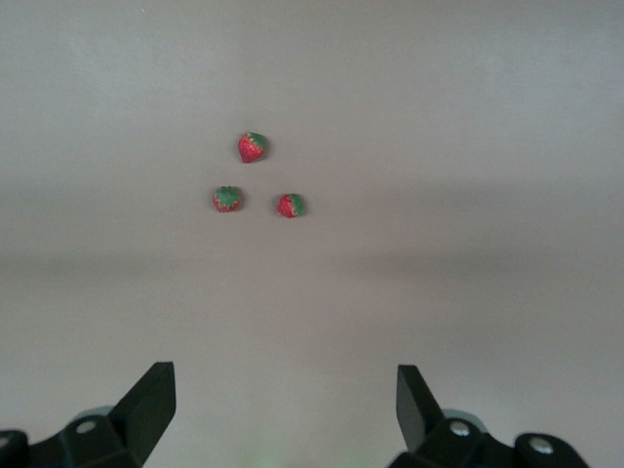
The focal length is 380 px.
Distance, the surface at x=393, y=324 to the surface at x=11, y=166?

54.9 cm

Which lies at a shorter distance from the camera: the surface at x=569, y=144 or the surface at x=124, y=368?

the surface at x=569, y=144

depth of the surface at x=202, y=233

50.3 cm

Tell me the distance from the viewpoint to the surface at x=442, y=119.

46.5 cm

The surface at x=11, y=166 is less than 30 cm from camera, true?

no

